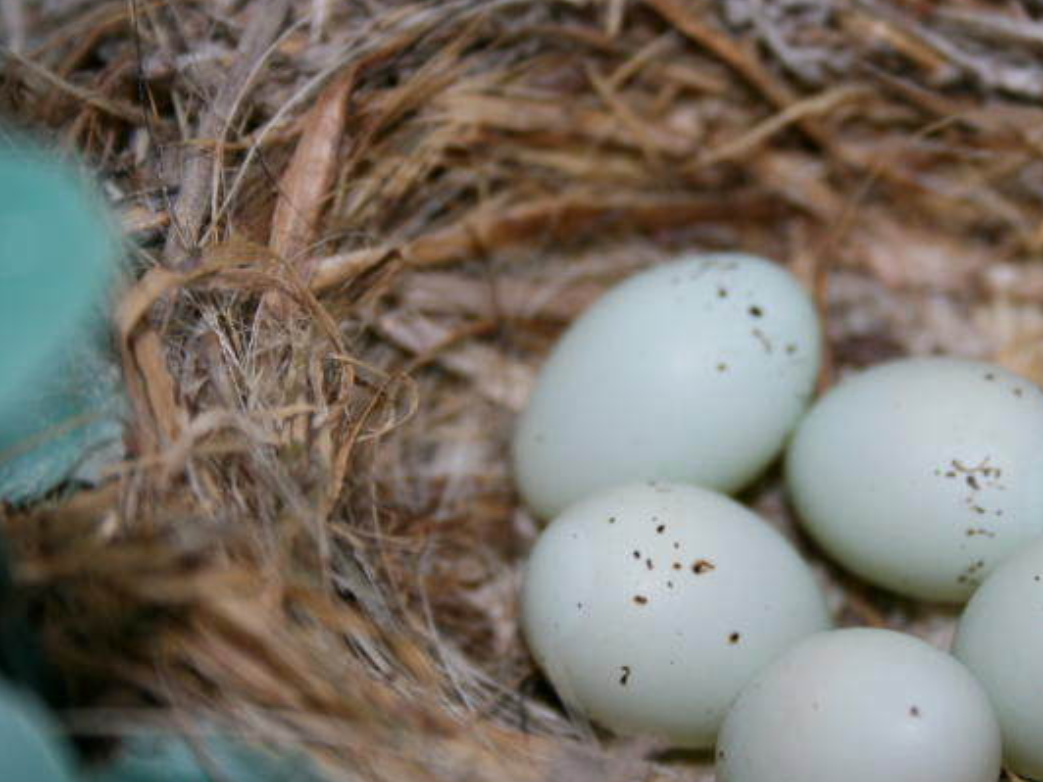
[request] Estimate the speckled egg at x=661, y=608's real width, not how big it looks in the image. [inches]
[reply] 0.6 inches or so.
